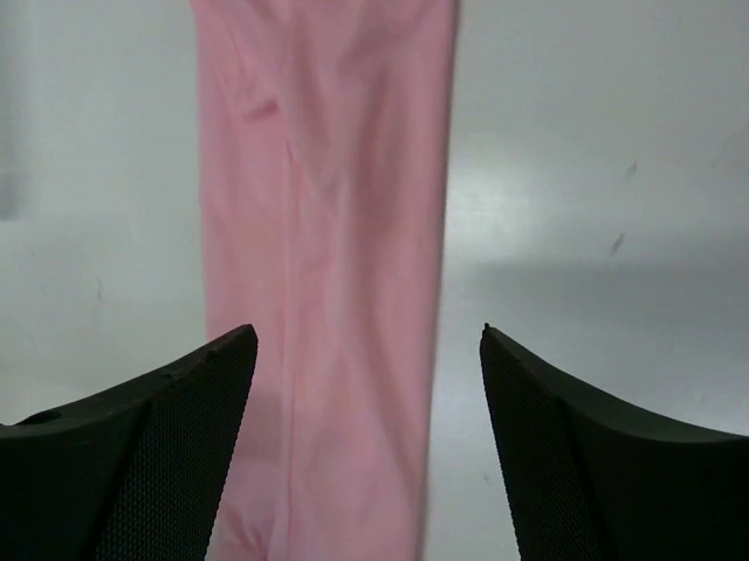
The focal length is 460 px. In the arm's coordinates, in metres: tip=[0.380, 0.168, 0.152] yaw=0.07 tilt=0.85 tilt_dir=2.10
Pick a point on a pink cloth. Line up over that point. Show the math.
Pink cloth: pixel (325, 92)
Spot straight below the gripper: (482, 283)
Error right in the image ≈ -0.093 m
Error up in the image ≈ 0.114 m
Image right, in the arm's axes = (cos(yaw), sin(yaw)) = (cos(0.07), sin(0.07)) = (0.998, 0.070)
Image up, in the arm's axes = (-sin(yaw), cos(yaw)) = (-0.070, 0.998)
Move = error right × image right + error up × image up = -0.093 × (0.998, 0.070) + 0.114 × (-0.070, 0.998) = (-0.101, 0.107) m
Goal = tip + move = (0.380, 0.168) + (-0.101, 0.107) = (0.279, 0.275) m
Distance to move = √((-0.101)² + 0.107²) = 0.147 m
Lined up before moving (within 0.02 m)? 0.147 ≥ 0.02, so no
